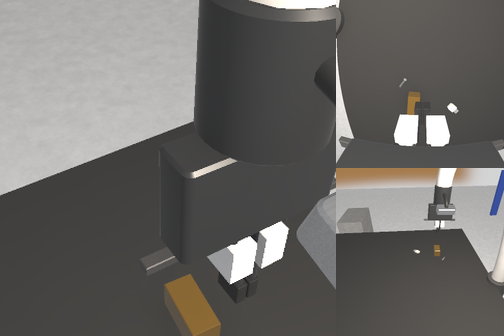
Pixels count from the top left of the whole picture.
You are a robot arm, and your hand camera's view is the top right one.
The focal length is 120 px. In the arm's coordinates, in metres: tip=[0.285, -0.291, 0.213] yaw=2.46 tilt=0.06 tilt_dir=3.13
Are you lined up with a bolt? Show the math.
Bolt: at (402, 82)
Going straight down, the gripper lands at: (419, 74)
Offset right in the picture ≈ -0.043 m
Offset up in the picture ≈ -0.019 m
Picture right, in the arm's axes = (cos(yaw), sin(yaw)) = (cos(2.46), sin(2.46)) = (-0.777, 0.630)
Picture up, in the arm's axes = (-sin(yaw), cos(yaw)) = (-0.630, -0.777)
Move = offset right * picture right + offset up * picture up = -0.043 * (-0.777, 0.630) + (-0.019) * (-0.630, -0.777) = (0.045, -0.012) m
New position = tip + move = (0.285, -0.291) + (0.045, -0.012) = (0.330, -0.303) m
Length of the move = sqrt(0.045^2 + (-0.012)^2) = 0.047 m
Lined up (within 0.02 m)? 0.047 >= 0.02, so no
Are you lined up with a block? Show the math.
Block: at (411, 102)
Going straight down, the gripper lands at: (419, 74)
Offset right in the picture ≈ -0.019 m
Offset up in the picture ≈ -0.058 m
Picture right, in the arm's axes = (cos(yaw), sin(yaw)) = (cos(2.46), sin(2.46)) = (-0.777, 0.630)
Picture up, in the arm's axes = (-sin(yaw), cos(yaw)) = (-0.630, -0.777)
Move = offset right * picture right + offset up * picture up = -0.019 * (-0.777, 0.630) + (-0.058) * (-0.630, -0.777) = (0.051, 0.033) m
New position = tip + move = (0.285, -0.291) + (0.051, 0.033) = (0.336, -0.258) m
Length of the move = sqrt(0.051^2 + 0.033^2) = 0.061 m
Lined up (within 0.02 m)? 0.061 >= 0.02, so no
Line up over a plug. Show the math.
Plug: at (452, 108)
Going straight down, the gripper lands at: (419, 74)
Offset right in the picture ≈ 0.090 m
Offset up in the picture ≈ -0.090 m
Picture right, in the arm's axes = (cos(yaw), sin(yaw)) = (cos(2.46), sin(2.46)) = (-0.777, 0.630)
Picture up, in the arm's axes = (-sin(yaw), cos(yaw)) = (-0.630, -0.777)
Move = offset right * picture right + offset up * picture up = 0.090 * (-0.777, 0.630) + (-0.090) * (-0.630, -0.777) = (-0.013, 0.127) m
New position = tip + move = (0.285, -0.291) + (-0.013, 0.127) = (0.272, -0.164) m
Length of the move = sqrt((-0.013)^2 + 0.127^2) = 0.128 m
Lined up before the move (within 0.02 m)? 0.128 >= 0.02, so no
